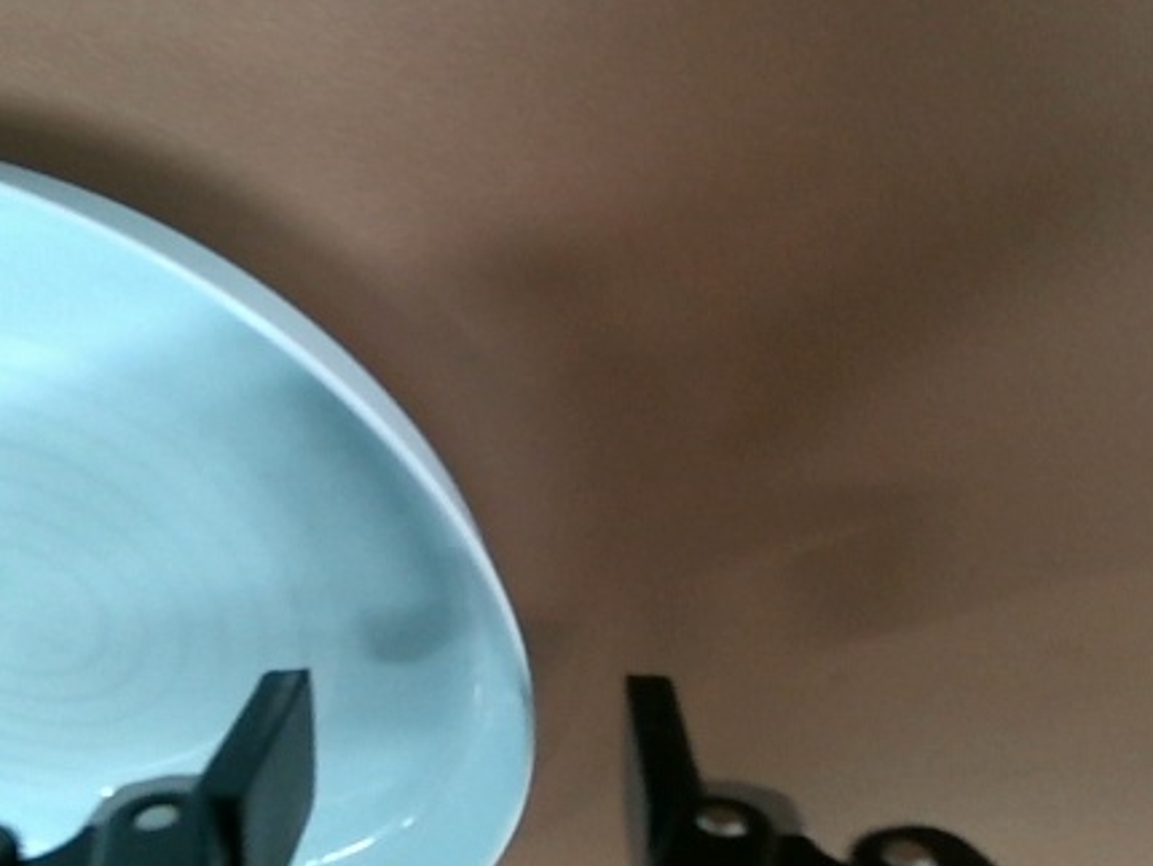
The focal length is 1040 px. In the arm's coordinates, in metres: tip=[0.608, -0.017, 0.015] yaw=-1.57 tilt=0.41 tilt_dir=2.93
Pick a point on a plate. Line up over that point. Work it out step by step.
Plate: at (33, 481)
Spot straight below the gripper: (483, 682)
Gap right in the picture ≈ -0.071 m
Gap up in the picture ≈ 0.035 m
Picture right, in the arm's axes = (cos(yaw), sin(yaw)) = (cos(-1.57), sin(-1.57)) = (0.001, -1.000)
Picture up, in the arm's axes = (-sin(yaw), cos(yaw)) = (1.000, 0.001)
Move = gap right × picture right + gap up × picture up = -0.071 × (0.001, -1.000) + 0.035 × (1.000, 0.001) = (0.035, 0.071) m
New position = tip + move = (0.608, -0.017) + (0.035, 0.071) = (0.643, 0.054) m
Length of the move = √(0.035² + 0.071²) = 0.079 m
Lined up to begin with (within 0.02 m)? 0.079 ≥ 0.02, so no
